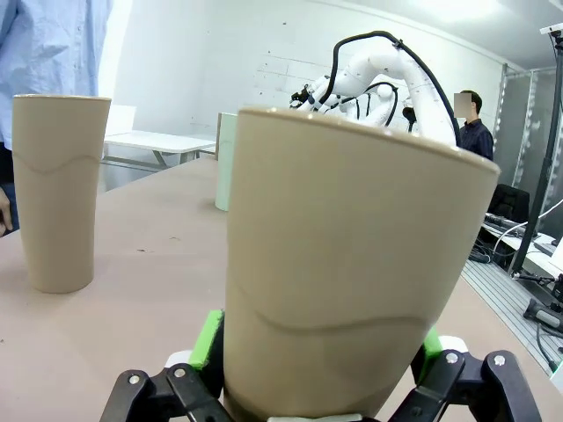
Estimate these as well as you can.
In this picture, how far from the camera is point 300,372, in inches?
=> It's about 2.9 in away.
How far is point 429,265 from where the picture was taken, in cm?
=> Close to 6.4 cm.
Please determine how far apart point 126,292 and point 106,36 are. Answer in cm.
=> Roughly 206.7 cm in a straight line.
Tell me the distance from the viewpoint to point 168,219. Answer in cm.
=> Looks like 44.0 cm.
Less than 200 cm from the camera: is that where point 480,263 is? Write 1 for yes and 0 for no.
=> 1
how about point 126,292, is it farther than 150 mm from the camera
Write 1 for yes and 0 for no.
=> 1
